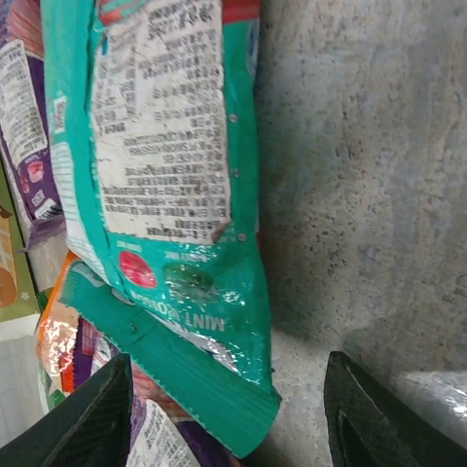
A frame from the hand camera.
Pushing the purple packet seen at (14, 51) to the teal packet seen at (150, 78) moves it, in depth from the camera, closer
Carrying the teal packet seen at (150, 78) to the purple packet seen at (14, 51) means a horizontal move to the left in the frame.
